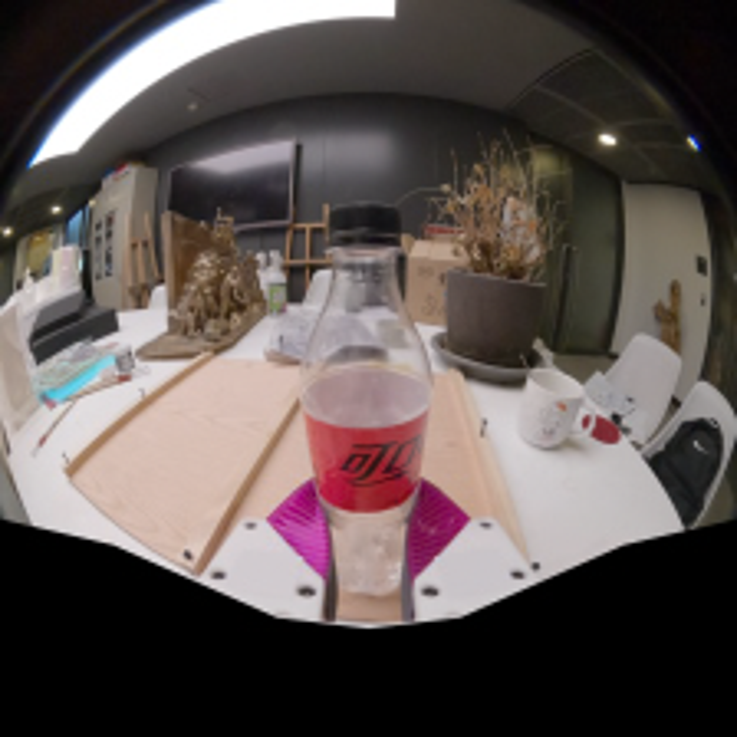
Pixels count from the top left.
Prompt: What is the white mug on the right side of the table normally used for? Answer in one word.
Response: Drinking

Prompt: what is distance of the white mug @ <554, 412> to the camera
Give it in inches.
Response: 12.1

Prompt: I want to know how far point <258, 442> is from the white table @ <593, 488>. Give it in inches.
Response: 16.9

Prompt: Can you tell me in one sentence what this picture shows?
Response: A gripper with purple fingers is at a clear plastic bottle with a red label and black cap, over a white table that also holds wooden boards, a potted dried plant, a mug and a bronze-coloured sculpture.

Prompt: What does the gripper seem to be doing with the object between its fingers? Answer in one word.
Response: Grasping

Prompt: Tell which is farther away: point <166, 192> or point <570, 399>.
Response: point <166, 192>

